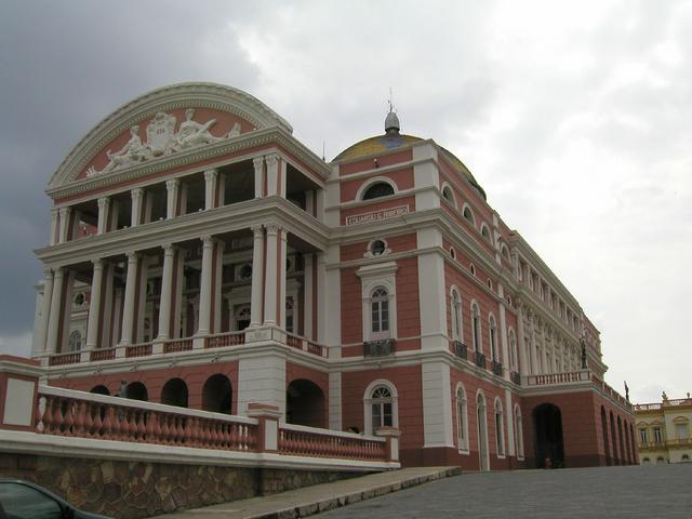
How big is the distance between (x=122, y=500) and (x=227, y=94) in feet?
65.9

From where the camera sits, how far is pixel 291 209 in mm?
26703

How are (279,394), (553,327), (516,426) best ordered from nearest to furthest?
(279,394) < (516,426) < (553,327)

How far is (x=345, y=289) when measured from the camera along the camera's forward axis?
28406 mm

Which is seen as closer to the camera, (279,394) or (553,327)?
(279,394)

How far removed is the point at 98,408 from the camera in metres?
11.5

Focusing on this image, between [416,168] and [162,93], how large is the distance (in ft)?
34.6

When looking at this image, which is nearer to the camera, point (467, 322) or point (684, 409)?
point (467, 322)

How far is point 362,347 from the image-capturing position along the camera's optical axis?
90.0 feet

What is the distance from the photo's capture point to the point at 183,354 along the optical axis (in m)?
26.3

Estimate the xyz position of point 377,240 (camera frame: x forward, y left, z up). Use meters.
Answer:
(28.36, -1.18, 0.70)

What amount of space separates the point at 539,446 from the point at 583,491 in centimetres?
2274

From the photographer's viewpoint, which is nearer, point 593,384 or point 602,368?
point 593,384

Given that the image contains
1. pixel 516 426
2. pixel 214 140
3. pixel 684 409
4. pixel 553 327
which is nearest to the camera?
pixel 214 140

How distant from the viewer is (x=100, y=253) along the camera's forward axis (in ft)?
98.2

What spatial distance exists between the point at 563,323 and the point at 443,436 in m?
24.6

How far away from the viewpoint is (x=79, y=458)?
10.7 m

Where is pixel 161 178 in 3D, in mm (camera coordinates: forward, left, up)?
(29391, 7070, 3089)

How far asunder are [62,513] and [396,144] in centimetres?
2765

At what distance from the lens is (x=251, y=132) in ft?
90.2

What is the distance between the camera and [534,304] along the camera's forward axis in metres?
39.9

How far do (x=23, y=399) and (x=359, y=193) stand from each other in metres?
20.6

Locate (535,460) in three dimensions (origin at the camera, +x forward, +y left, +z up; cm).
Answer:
(3559, -881, -932)
